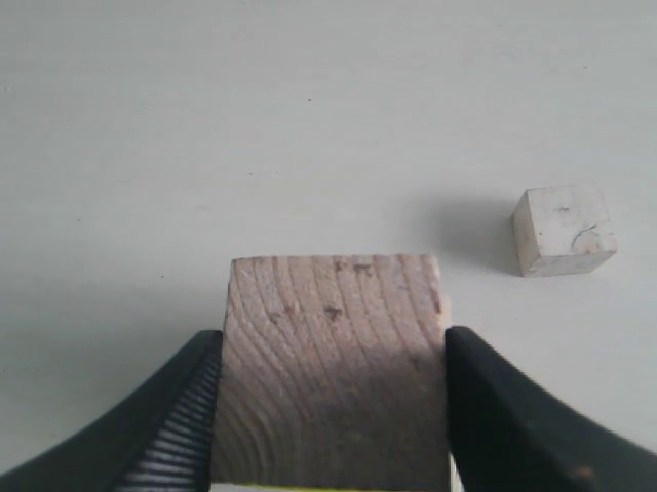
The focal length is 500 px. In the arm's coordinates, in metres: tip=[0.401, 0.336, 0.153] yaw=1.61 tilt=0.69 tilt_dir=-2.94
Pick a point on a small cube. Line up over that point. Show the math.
Small cube: pixel (562, 226)
Going straight down, the gripper lands at: (363, 386)
Error right in the image ≈ 0.106 m
Error up in the image ≈ 0.082 m
Image right, in the arm's axes = (cos(yaw), sin(yaw)) = (cos(1.61), sin(1.61)) = (-0.039, 0.999)
Image up, in the arm's axes = (-sin(yaw), cos(yaw)) = (-0.999, -0.039)
Move = error right × image right + error up × image up = 0.106 × (-0.039, 0.999) + 0.082 × (-0.999, -0.039) = (-0.086, 0.103) m
Goal = tip + move = (0.401, 0.336) + (-0.086, 0.103) = (0.315, 0.439) m
Distance to move = √((-0.086)² + 0.103²) = 0.134 m
Already lined up (within 0.02 m)? 0.134 ≥ 0.02, so no
